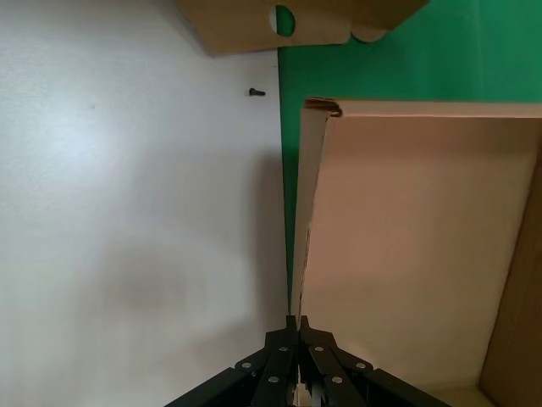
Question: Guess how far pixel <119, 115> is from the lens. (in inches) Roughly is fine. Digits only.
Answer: 8

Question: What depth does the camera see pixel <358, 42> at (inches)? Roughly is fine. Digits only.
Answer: 12

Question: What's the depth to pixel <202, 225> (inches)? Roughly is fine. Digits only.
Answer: 9

